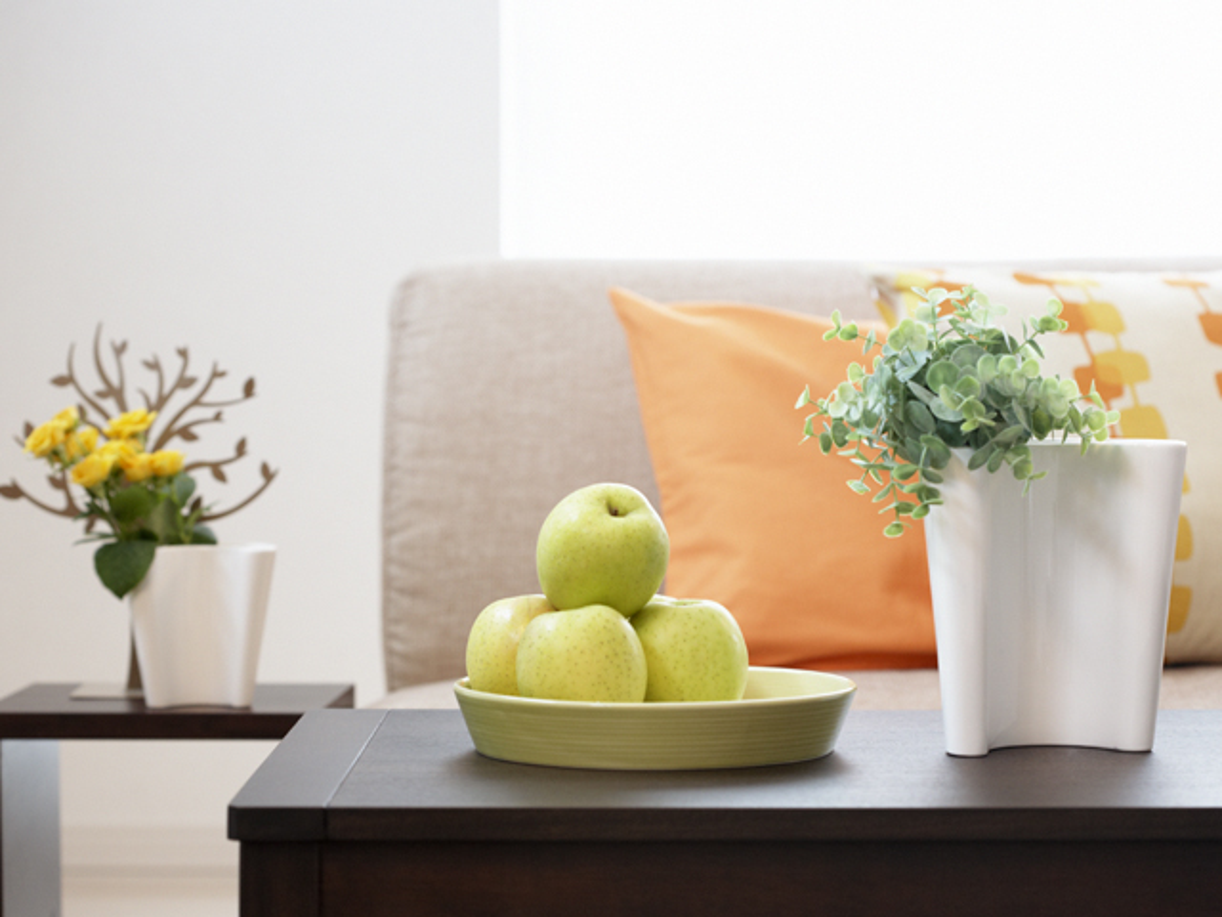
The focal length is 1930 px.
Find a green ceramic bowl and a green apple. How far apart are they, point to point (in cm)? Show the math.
Green ceramic bowl: at (665, 728), depth ~ 116.2 cm
Green apple: at (602, 549), depth ~ 122.5 cm
Difference in the image plane ~ 11.2 cm
Depth difference = 122.5 - 116.2 = 6.3 cm
Distance = sqrt(difference in the image plane**2 + depth difference**2) = sqrt(11.2**2 + 6.3**2) = 12.9 cm
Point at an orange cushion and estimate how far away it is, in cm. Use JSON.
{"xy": [772, 490], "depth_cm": 194.7}
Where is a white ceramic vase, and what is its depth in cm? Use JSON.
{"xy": [1056, 597], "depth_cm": 127.8}
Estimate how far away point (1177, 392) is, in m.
1.983
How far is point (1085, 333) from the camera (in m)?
1.993
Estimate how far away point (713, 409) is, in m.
2.005
